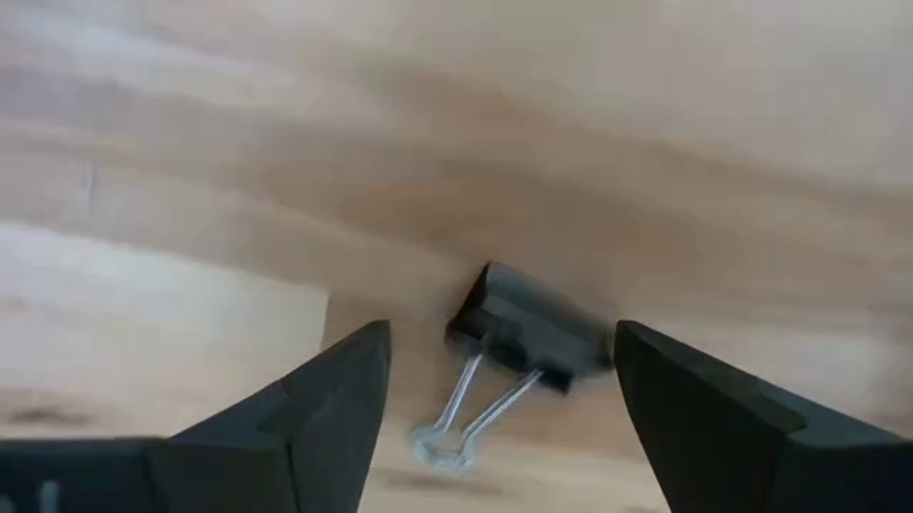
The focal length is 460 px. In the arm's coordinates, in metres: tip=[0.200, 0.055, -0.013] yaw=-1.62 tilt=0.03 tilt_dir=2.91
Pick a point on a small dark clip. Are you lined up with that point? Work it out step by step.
Small dark clip: pixel (531, 338)
Where the gripper would land: (509, 334)
Error right in the image ≈ 0.005 m
Error up in the image ≈ 0.000 m
Image right, in the arm's axes = (cos(yaw), sin(yaw)) = (cos(-1.62), sin(-1.62)) = (-0.049, -0.999)
Image up, in the arm's axes = (-sin(yaw), cos(yaw)) = (0.999, -0.049)
Move = error right × image right + error up × image up = 0.005 × (-0.049, -0.999) + 0.000 × (0.999, -0.049) = (0.000, -0.005) m
Goal = tip + move = (0.200, 0.055) + (0.000, -0.005) = (0.200, 0.050) m
Distance to move = √(0.000² + (-0.005)²) = 0.005 m
Lined up (within 0.02 m)? 0.005 < 0.02, so yes
